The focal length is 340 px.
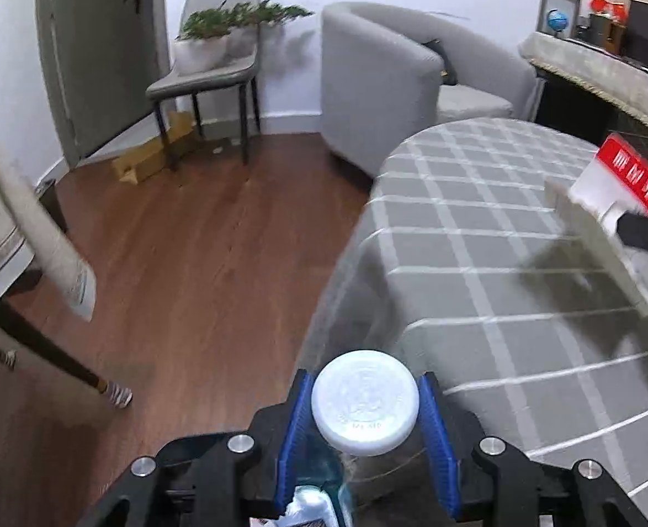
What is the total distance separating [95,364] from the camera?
2.299ft

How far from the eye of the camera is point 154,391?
2.150 feet

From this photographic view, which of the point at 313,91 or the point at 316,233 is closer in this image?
the point at 316,233

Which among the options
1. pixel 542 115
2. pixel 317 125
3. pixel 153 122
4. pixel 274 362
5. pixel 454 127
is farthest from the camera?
pixel 153 122

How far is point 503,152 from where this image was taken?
0.282m

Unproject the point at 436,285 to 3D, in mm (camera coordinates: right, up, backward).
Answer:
(54, -10, -156)

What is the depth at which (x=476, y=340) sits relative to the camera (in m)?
0.132

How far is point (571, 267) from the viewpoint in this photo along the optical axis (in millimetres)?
164

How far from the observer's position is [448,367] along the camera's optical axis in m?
0.124

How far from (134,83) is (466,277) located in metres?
2.734

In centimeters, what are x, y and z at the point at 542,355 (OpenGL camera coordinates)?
(9.6, -3.9, -12.3)

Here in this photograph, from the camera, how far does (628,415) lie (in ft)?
0.308

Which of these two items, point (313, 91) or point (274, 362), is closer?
point (274, 362)

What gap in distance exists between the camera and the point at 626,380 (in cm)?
10.7

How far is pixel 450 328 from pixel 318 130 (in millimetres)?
1649

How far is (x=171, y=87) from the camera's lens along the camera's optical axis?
1023 mm

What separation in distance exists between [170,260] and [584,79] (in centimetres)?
163.6

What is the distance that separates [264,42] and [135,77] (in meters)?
1.352

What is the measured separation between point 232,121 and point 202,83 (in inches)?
21.82

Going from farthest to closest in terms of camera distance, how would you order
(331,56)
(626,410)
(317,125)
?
(317,125) > (331,56) > (626,410)

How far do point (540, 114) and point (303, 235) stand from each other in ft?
4.044

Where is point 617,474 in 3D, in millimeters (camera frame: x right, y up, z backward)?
(115, -83, -76)

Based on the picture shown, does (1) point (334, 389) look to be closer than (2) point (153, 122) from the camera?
Yes
